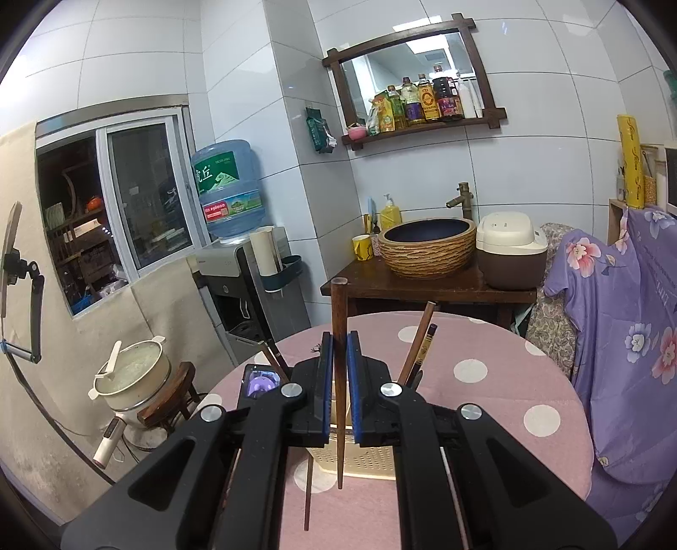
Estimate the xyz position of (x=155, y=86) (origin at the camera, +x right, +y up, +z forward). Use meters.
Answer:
(-0.875, 0.884, 0.751)

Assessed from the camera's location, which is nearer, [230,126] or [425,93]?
[425,93]

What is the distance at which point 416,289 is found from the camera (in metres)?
0.824

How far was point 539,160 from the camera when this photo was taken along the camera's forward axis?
2.558ft

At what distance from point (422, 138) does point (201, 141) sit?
1.062m

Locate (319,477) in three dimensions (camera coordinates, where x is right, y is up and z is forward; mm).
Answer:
(-30, -313, 307)

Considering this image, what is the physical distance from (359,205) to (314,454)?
118.5 cm

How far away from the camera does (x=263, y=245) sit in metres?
0.890

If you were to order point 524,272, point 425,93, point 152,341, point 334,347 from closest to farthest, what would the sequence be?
point 334,347 < point 524,272 < point 152,341 < point 425,93

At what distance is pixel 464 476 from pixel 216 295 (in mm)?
1192

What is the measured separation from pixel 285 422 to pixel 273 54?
1.192 m

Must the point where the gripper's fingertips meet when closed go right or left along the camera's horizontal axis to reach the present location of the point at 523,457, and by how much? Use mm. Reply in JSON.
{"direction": "right", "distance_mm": 48}

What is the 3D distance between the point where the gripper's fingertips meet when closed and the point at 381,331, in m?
0.553

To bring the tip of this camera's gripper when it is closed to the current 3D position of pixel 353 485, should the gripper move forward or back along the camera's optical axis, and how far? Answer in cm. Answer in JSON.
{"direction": "forward", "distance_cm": 15.4}

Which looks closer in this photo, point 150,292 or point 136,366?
point 136,366

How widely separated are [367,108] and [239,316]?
116.4 centimetres

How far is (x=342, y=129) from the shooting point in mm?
1172

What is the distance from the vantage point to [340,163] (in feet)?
3.834

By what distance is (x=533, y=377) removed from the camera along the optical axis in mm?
360

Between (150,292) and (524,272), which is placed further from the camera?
(150,292)

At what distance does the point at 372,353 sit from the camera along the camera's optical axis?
580mm

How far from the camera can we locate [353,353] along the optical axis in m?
0.104

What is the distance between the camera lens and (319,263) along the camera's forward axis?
1077 mm

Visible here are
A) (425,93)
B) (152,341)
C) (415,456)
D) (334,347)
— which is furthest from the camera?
(425,93)

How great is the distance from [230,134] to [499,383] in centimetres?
135.6

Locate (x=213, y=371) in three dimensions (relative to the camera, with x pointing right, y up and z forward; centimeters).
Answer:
(-62.8, -48.9, 112.0)

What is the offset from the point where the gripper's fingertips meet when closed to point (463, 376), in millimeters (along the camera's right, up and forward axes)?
(241, -164, 306)
